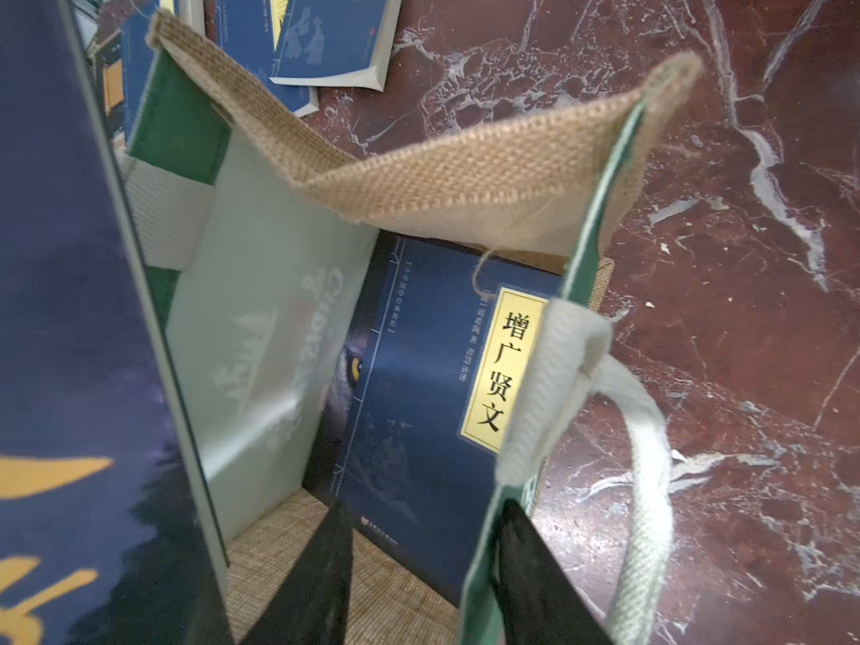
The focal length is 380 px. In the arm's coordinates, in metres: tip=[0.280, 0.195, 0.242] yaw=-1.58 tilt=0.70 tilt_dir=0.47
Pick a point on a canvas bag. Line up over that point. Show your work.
Canvas bag: at (496, 187)
Spot straight below the gripper: (525, 410)
Error right in the picture ≈ 0.019 m (measured parallel to the ground, though from here the point appears left of the landing spot)
Error up in the picture ≈ 0.080 m
Picture right, in the arm's axes = (cos(yaw), sin(yaw)) = (cos(-1.58), sin(-1.58)) = (-0.009, -1.000)
Picture up, in the arm's axes = (-sin(yaw), cos(yaw)) = (1.000, -0.009)
Move = error right × picture right + error up × picture up = 0.019 × (-0.009, -1.000) + 0.080 × (1.000, -0.009) = (0.080, -0.020) m
Goal = tip + move = (0.280, 0.195) + (0.080, -0.020) = (0.360, 0.175) m
Length of the move = √(0.080² + (-0.020)²) = 0.082 m
Lined up to begin with (within 0.02 m)? 0.082 ≥ 0.02, so no
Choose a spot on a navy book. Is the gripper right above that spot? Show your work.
Navy book: at (417, 409)
Spot straight below the gripper: (525, 410)
Error right in the picture ≈ -0.062 m
Error up in the picture ≈ 0.005 m
Picture right, in the arm's axes = (cos(yaw), sin(yaw)) = (cos(-1.58), sin(-1.58)) = (-0.009, -1.000)
Picture up, in the arm's axes = (-sin(yaw), cos(yaw)) = (1.000, -0.009)
Move = error right × picture right + error up × picture up = -0.062 × (-0.009, -1.000) + 0.005 × (1.000, -0.009) = (0.006, 0.062) m
Goal = tip + move = (0.280, 0.195) + (0.006, 0.062) = (0.286, 0.257) m
Length of the move = √(0.006² + 0.062²) = 0.062 m
Lined up (within 0.02 m)? 0.062 ≥ 0.02, so no
